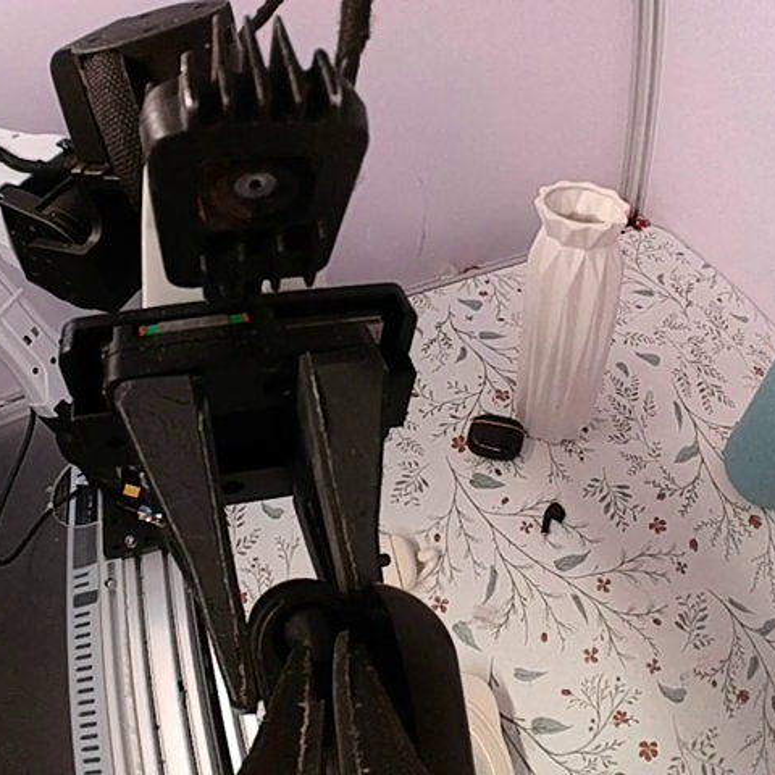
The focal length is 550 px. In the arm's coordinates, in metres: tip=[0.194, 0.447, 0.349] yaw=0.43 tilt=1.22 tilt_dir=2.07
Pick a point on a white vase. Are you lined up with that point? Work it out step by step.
White vase: pixel (573, 267)
Going straight down, the gripper lands at: (413, 771)
Gap right in the image ≈ 0.159 m
Gap up in the image ≈ 0.280 m
Image right, in the arm's axes = (cos(yaw), sin(yaw)) = (cos(0.43), sin(0.43)) = (0.909, 0.417)
Image up, in the arm's axes = (-sin(yaw), cos(yaw)) = (-0.417, 0.909)
Move = gap right × image right + gap up × image up = 0.159 × (0.909, 0.417) + 0.280 × (-0.417, 0.909) = (0.028, 0.321) m
Target = tip + move = (0.194, 0.447) + (0.028, 0.321) = (0.222, 0.768) m
Length of the move = √(0.028² + 0.321²) = 0.322 m
Lined up (within 0.02 m)? 0.322 ≥ 0.02, so no
